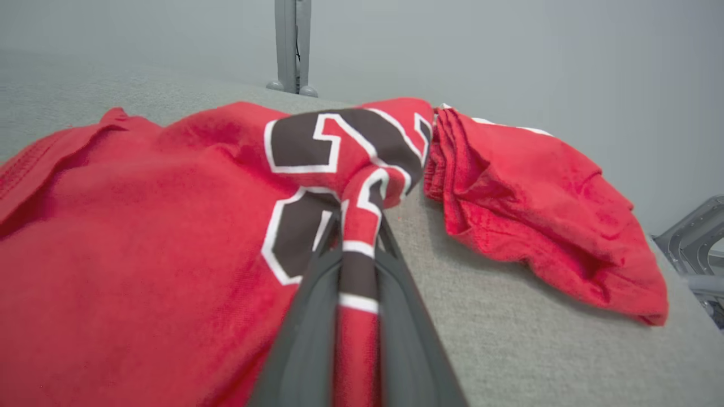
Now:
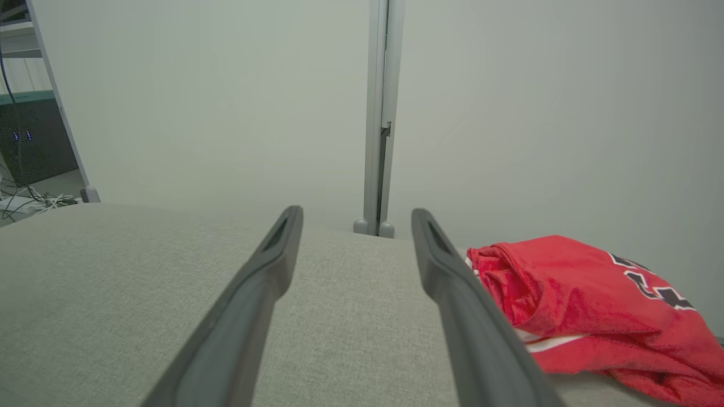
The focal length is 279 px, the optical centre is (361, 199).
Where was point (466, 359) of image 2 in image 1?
on the gripper
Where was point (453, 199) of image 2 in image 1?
[391, 60]
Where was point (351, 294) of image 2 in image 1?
hidden
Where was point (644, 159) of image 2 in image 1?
[620, 25]
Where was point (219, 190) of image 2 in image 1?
[75, 32]
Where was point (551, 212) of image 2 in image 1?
[500, 86]
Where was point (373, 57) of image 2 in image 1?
out of view
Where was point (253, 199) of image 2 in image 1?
[125, 45]
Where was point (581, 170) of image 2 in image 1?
[547, 31]
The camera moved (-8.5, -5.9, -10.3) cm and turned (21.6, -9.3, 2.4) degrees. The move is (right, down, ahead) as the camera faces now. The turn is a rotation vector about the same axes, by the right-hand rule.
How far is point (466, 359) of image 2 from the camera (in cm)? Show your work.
In image 1: it moves with the camera, so can't triangulate
Estimated depth ≈ 6.1 cm
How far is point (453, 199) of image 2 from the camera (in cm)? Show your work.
In image 1: (391, 60)
Lens distortion: small
Without the rotation = (391, 60) rotated by (-21.6, 9.3, -2.4) degrees = (429, 171)
Shift in y = 171 − 199 = -28 px
Pixels from centre = 171 − 199 = -28 px
Depth = (focal length × move down − pixels from centre × move ahead) / shift = (279 × (-5.9) − (-28) × (-10.3)) / (-28) = (-1646.1 − 288.4) / (-28) = -1934.5 / (-28) = 69.1 cm
